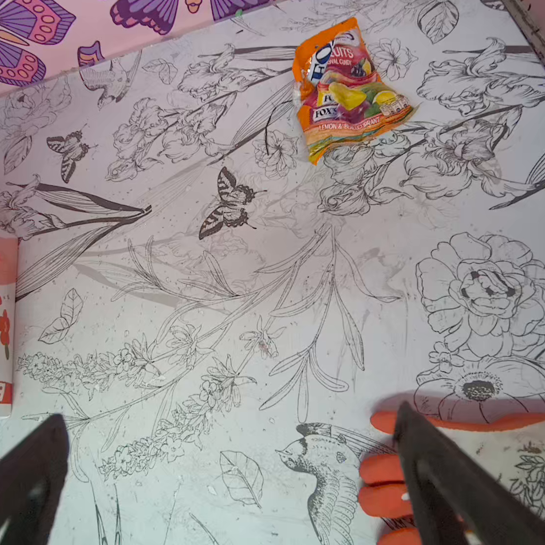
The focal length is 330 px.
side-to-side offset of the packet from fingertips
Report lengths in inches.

5.0in to the right

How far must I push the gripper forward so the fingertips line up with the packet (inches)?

12.5in

